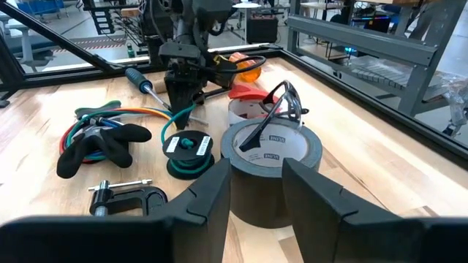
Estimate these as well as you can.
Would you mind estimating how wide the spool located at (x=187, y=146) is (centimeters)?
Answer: 6.0 centimetres
